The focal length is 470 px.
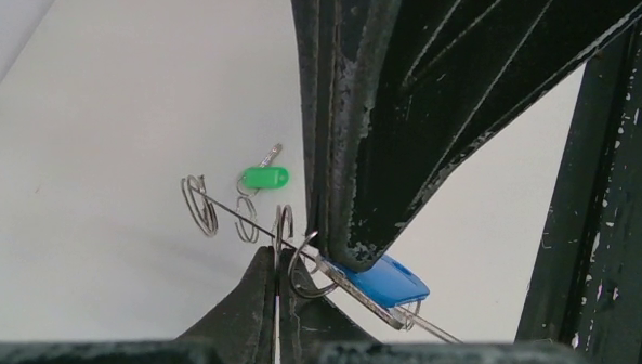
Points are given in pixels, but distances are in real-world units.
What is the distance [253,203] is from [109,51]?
32.1 cm

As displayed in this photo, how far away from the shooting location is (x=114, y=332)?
42.8 centimetres

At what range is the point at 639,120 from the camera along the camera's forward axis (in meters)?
0.402

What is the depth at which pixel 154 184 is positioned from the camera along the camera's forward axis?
490 mm

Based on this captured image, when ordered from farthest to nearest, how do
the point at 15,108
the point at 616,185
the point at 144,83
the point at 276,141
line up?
the point at 15,108 > the point at 144,83 > the point at 276,141 > the point at 616,185

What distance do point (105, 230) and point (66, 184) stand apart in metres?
0.090

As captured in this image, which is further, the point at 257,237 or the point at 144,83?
the point at 144,83

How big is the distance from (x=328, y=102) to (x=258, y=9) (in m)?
0.526

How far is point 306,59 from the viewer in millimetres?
83

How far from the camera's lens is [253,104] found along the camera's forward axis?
505mm

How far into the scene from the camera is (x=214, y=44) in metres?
0.556

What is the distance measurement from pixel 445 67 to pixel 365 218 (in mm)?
30

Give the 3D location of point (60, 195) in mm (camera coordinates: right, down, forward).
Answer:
(-303, 16, 516)

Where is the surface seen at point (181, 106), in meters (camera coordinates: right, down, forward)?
(-0.161, -0.086, 0.527)

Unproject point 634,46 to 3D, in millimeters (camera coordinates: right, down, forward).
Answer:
(275, -119, 435)

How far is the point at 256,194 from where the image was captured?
457 mm

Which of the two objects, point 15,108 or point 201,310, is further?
point 15,108

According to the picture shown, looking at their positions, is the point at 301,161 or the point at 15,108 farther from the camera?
the point at 15,108

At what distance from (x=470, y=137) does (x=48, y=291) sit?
505 mm

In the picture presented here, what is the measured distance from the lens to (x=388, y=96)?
76mm

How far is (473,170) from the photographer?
42.0 centimetres

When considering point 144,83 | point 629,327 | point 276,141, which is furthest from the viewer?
point 144,83

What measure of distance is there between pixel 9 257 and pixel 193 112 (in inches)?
10.49
